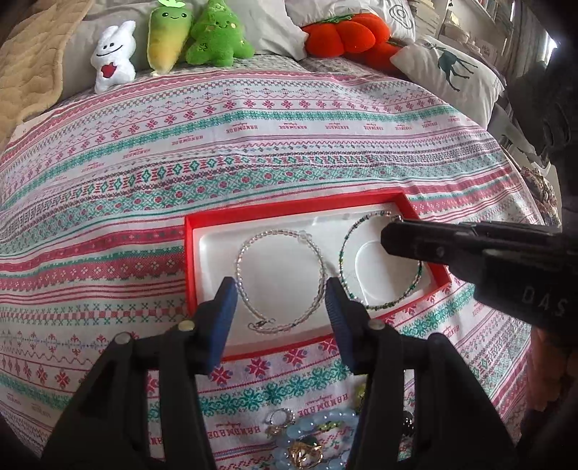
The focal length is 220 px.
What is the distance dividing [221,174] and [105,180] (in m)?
0.139

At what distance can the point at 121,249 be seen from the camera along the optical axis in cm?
16.0

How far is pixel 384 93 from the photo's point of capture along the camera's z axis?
1.140 feet

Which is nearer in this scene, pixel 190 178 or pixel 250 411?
pixel 250 411

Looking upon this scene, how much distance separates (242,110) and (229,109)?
0.066 feet

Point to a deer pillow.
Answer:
(451, 68)

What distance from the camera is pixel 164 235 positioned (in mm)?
181

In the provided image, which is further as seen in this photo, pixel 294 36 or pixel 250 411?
pixel 294 36

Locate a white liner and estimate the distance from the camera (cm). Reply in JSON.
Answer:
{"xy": [218, 260], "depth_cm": 14.4}

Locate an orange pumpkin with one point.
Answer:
[343,32]

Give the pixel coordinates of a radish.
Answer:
(167,28)

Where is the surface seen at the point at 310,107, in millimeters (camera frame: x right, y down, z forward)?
(48, -188, 308)

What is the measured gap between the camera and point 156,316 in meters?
0.146

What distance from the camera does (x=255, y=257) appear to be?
14.8 centimetres

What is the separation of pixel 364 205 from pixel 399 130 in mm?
261

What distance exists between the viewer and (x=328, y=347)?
0.152 meters

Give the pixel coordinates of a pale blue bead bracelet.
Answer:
(296, 431)

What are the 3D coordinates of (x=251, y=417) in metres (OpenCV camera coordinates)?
(-0.020, 0.135, 0.116)

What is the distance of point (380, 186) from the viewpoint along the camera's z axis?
0.240 m

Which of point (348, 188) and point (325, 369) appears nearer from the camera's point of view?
point (325, 369)

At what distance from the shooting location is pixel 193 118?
0.265m

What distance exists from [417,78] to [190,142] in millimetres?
729

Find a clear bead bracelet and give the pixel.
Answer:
[318,253]
